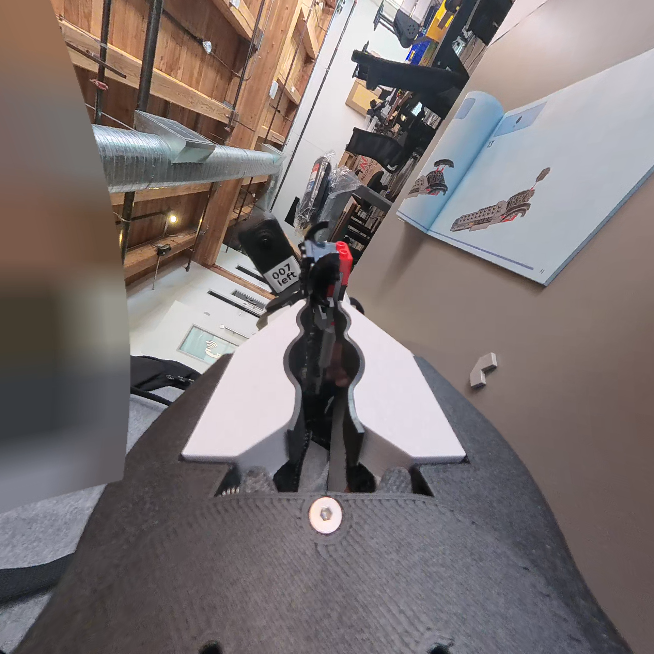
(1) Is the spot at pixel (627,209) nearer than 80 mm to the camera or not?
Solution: no
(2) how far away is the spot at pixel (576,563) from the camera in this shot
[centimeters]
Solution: around 8.7 cm
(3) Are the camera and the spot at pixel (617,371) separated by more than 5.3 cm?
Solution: yes
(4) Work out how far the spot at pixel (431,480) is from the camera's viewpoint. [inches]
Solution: around 2.4 in
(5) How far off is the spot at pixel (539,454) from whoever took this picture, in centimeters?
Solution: around 11.1 cm
